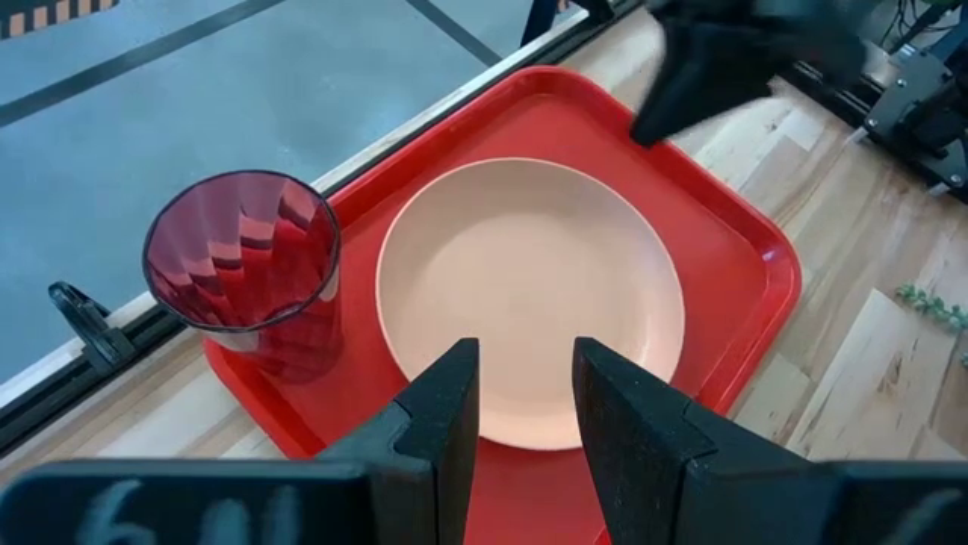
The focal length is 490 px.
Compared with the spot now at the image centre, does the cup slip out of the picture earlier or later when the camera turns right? earlier
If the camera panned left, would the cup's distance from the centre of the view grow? no
